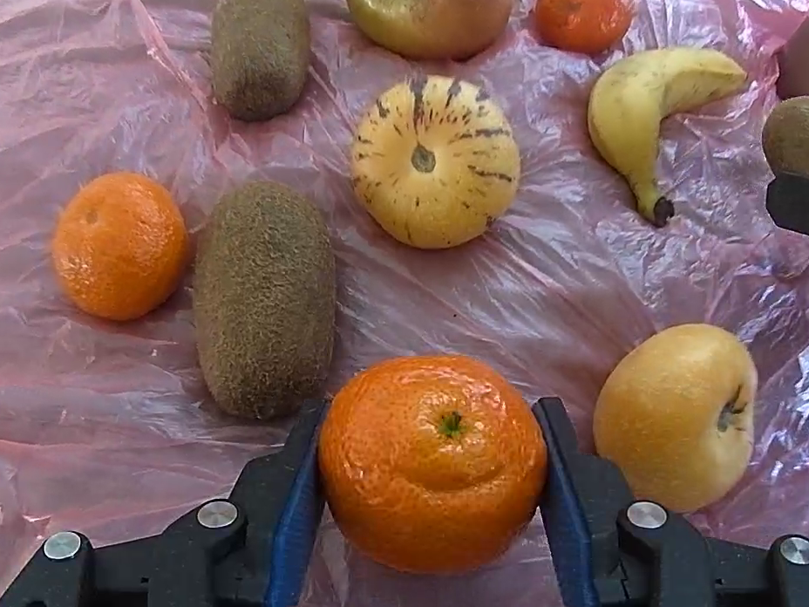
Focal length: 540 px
**Question:** If you cropped inward from the right edge of this photo, which would be cut off first, the kiwi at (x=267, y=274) or the banana?
**Answer:** the banana

**Question:** With the camera looking straight north, which compass direction, east or west, leads from the kiwi toward the banana?
**Answer:** east

**Question:** Sorting by position in the frame with the lowest in the image listed first, which of the kiwi or the banana comes first?
**Answer:** the kiwi

**Question:** If the photo were flipped upside down, which of the kiwi or the banana would end up nearer the top edge?
**Answer:** the kiwi

